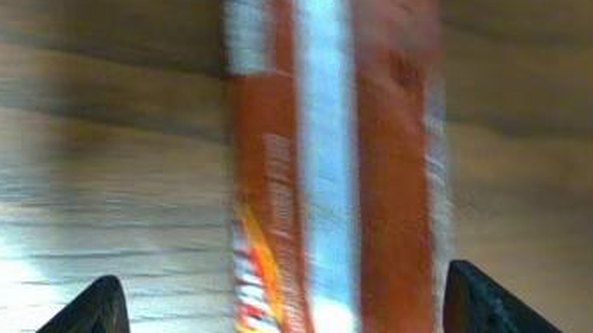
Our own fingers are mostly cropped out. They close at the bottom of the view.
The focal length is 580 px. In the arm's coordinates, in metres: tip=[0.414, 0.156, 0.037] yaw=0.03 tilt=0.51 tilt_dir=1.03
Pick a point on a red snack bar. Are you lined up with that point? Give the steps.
Red snack bar: pixel (333, 45)
Where the gripper would land: (216, 253)
Error right in the picture ≈ 0.021 m
Error up in the picture ≈ 0.049 m
Picture right, in the arm's axes = (cos(yaw), sin(yaw)) = (cos(0.03), sin(0.03)) = (1.000, 0.030)
Picture up, in the arm's axes = (-sin(yaw), cos(yaw)) = (-0.030, 1.000)
Move = error right × picture right + error up × picture up = 0.021 × (1.000, 0.030) + 0.049 × (-0.030, 1.000) = (0.020, 0.050) m
New position = tip + move = (0.414, 0.156) + (0.020, 0.050) = (0.434, 0.206) m
Length of the move = √(0.020² + 0.050²) = 0.054 m
Lined up (within 0.02 m)? 0.054 ≥ 0.02, so no
